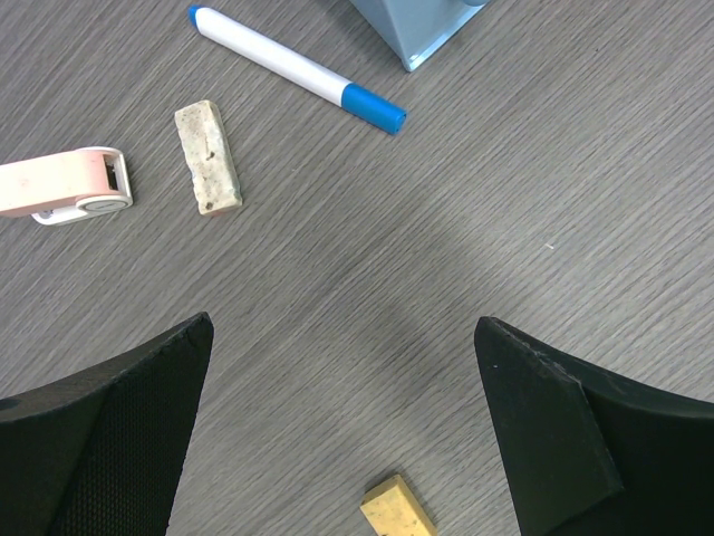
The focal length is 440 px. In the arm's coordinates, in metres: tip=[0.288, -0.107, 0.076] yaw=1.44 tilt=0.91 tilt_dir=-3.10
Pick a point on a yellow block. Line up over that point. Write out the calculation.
Yellow block: at (391, 507)
Where the gripper would land: (378, 310)
Offset right in the image ≈ 0.007 m
Offset up in the image ≈ -0.090 m
Image right, in the arm's axes = (cos(yaw), sin(yaw)) = (cos(1.44), sin(1.44)) = (0.130, 0.991)
Image up, in the arm's axes = (-sin(yaw), cos(yaw)) = (-0.991, 0.130)
Move = offset right × image right + offset up × image up = 0.007 × (0.130, 0.991) + (-0.090) × (-0.991, 0.130) = (0.090, -0.005) m
New position = tip + move = (0.288, -0.107) + (0.090, -0.005) = (0.378, -0.112) m
Distance to move = √(0.090² + (-0.005)²) = 0.090 m
Lined up to begin with (within 0.02 m)? 0.090 ≥ 0.02, so no
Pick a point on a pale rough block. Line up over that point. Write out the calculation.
Pale rough block: at (216, 189)
Where the gripper would land: (378, 310)
Offset right in the image ≈ -0.077 m
Offset up in the image ≈ 0.058 m
Image right, in the arm's axes = (cos(yaw), sin(yaw)) = (cos(1.44), sin(1.44)) = (0.130, 0.991)
Image up, in the arm's axes = (-sin(yaw), cos(yaw)) = (-0.991, 0.130)
Move = offset right × image right + offset up × image up = -0.077 × (0.130, 0.991) + 0.058 × (-0.991, 0.130) = (-0.067, -0.069) m
New position = tip + move = (0.288, -0.107) + (-0.067, -0.069) = (0.221, -0.176) m
Distance to move = √((-0.067)² + (-0.069)²) = 0.096 m
Lined up to begin with (within 0.02 m)? 0.096 ≥ 0.02, so no
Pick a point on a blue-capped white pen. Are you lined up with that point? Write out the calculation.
Blue-capped white pen: at (212, 25)
Where the gripper would land: (378, 310)
Offset right in the image ≈ -0.080 m
Offset up in the image ≈ 0.140 m
Image right, in the arm's axes = (cos(yaw), sin(yaw)) = (cos(1.44), sin(1.44)) = (0.130, 0.991)
Image up, in the arm's axes = (-sin(yaw), cos(yaw)) = (-0.991, 0.130)
Move = offset right × image right + offset up × image up = -0.080 × (0.130, 0.991) + 0.140 × (-0.991, 0.130) = (-0.149, -0.061) m
New position = tip + move = (0.288, -0.107) + (-0.149, -0.061) = (0.139, -0.168) m
Distance to move = √((-0.149)² + (-0.061)²) = 0.161 m
Lined up (within 0.02 m)? 0.161 ≥ 0.02, so no
